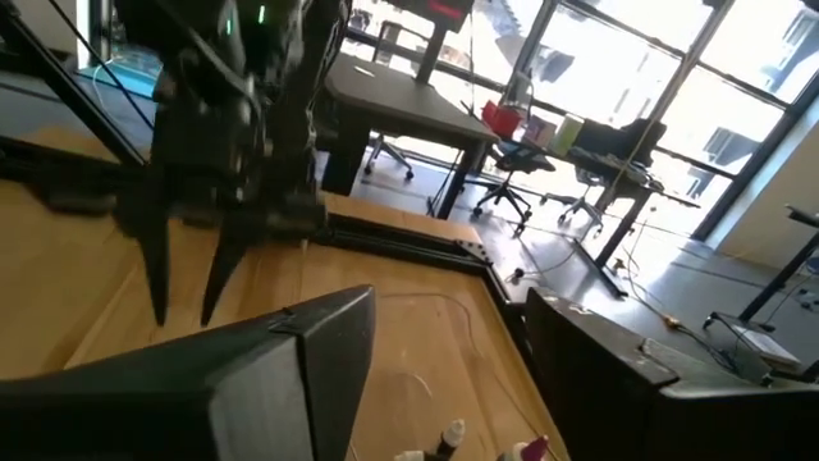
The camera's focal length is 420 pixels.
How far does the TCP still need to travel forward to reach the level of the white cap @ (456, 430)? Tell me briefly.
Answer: 21.1 cm more.
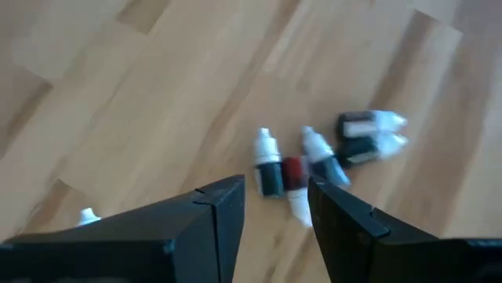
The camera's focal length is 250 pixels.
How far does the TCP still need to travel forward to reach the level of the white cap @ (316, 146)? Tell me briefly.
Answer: 6.2 cm more.
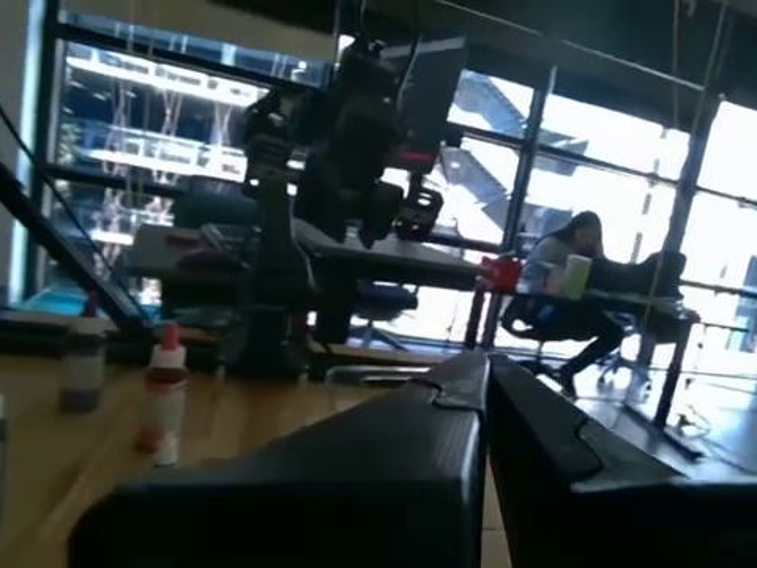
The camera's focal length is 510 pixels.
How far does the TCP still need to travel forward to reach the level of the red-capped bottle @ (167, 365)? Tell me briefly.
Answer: 31.6 cm more.
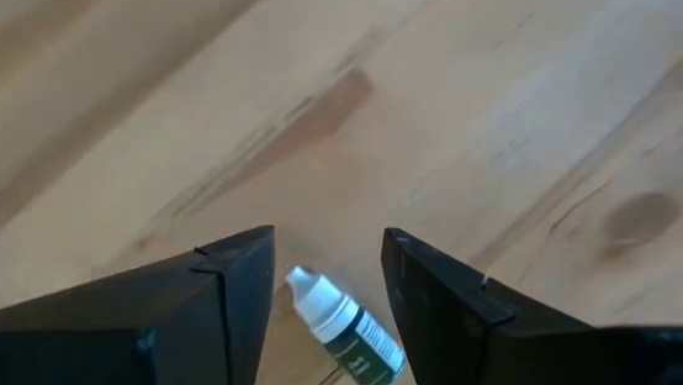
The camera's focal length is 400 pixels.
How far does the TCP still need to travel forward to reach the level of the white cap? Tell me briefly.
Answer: 1.3 cm more.
